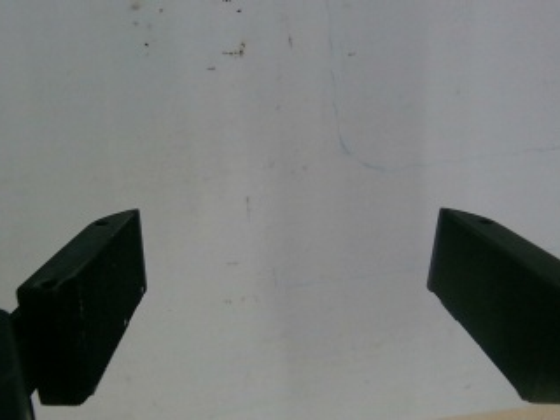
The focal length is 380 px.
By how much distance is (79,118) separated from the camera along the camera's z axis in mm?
228

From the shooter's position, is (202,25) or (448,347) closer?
(202,25)

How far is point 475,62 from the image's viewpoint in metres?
0.254

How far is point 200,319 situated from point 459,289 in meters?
0.203

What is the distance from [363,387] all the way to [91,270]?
26.6 cm

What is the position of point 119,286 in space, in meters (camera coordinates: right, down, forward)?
(-0.036, 0.017, 0.083)

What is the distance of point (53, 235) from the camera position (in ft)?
0.781

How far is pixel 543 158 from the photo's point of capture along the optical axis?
27.3 cm

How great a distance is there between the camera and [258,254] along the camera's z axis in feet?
0.846

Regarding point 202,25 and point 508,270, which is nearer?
point 508,270

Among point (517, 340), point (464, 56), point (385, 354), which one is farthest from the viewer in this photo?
point (385, 354)

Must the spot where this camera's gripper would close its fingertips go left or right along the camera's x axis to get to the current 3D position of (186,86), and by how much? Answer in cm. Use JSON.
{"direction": "left", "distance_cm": 5.9}

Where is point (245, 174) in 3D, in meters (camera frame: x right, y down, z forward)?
(-0.023, -0.023, 0.247)

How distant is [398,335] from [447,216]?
0.211 meters

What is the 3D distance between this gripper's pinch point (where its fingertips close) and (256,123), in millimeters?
144

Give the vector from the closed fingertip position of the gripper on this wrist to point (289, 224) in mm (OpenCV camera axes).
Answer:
(5, 4, 144)

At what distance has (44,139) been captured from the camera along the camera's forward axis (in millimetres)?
227

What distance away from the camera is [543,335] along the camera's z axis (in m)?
0.070

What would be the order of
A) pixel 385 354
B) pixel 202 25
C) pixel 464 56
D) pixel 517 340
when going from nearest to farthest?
pixel 517 340
pixel 202 25
pixel 464 56
pixel 385 354

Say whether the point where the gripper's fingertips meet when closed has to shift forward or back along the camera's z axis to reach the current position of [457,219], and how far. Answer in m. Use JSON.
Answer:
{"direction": "back", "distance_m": 0.019}

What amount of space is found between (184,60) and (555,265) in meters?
0.216

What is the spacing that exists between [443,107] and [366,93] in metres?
0.053

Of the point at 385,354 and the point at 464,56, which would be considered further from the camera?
the point at 385,354

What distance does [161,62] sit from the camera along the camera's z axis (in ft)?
0.748

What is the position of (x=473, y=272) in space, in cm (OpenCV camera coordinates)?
(4.3, 1.4, 8.8)

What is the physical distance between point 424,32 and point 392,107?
1.95 inches

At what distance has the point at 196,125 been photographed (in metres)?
0.238
